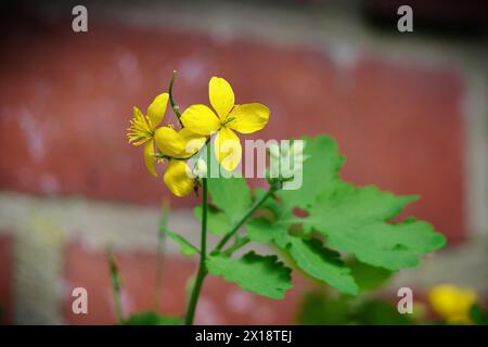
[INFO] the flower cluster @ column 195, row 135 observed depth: 24.1 centimetres.
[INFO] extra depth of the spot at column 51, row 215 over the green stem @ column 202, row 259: 14.7 centimetres.
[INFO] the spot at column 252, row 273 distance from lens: 25.1 centimetres.
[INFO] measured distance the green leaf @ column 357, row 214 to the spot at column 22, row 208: 18.1 centimetres.
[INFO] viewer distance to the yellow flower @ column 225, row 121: 24.6 centimetres.
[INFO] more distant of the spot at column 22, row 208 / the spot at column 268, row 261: The spot at column 22, row 208.
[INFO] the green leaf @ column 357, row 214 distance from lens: 27.0 centimetres.
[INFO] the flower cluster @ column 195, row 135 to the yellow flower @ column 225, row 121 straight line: 1.0 centimetres.
